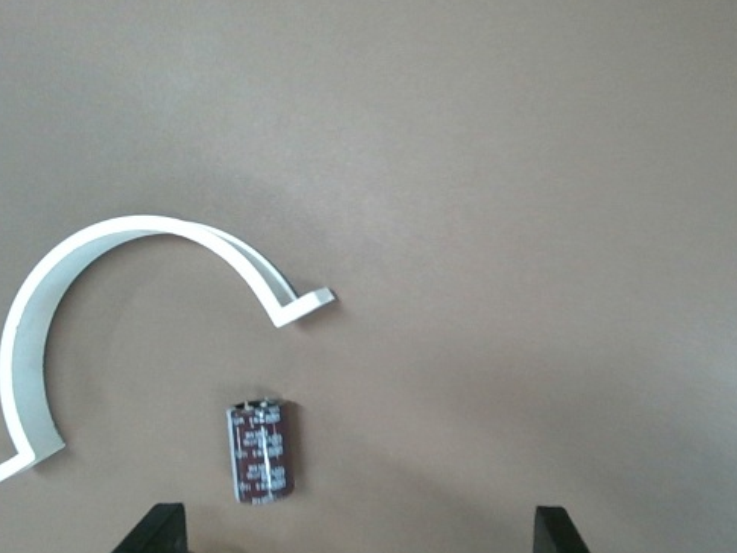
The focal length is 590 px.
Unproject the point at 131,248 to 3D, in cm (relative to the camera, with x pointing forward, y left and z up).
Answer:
(32.3, 12.7, 1.5)

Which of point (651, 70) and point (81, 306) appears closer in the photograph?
point (651, 70)

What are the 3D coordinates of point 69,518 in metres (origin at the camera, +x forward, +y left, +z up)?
(0.329, 0.168, -0.136)

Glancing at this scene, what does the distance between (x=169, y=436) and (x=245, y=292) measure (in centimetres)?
9.0

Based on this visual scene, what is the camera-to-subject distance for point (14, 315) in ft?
1.012

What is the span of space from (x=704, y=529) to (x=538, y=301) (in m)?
0.139

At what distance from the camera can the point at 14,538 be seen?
334 mm

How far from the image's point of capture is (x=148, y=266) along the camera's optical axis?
32.1 cm

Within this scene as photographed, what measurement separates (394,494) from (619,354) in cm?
13.4

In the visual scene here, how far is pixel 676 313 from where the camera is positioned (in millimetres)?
276

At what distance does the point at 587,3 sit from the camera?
0.935 feet

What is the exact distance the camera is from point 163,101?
0.320 metres

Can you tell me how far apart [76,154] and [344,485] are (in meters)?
0.228

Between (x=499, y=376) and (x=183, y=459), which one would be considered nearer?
(x=499, y=376)

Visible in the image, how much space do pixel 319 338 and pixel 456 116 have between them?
0.131 m

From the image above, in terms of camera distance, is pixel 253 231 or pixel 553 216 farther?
pixel 253 231

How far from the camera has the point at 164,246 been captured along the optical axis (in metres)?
0.320

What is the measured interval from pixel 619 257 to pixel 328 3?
19.2 cm

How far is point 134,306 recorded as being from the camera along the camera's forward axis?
12.70 inches

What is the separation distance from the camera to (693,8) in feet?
0.909

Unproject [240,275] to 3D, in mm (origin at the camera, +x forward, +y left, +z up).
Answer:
(313, 66, 0)
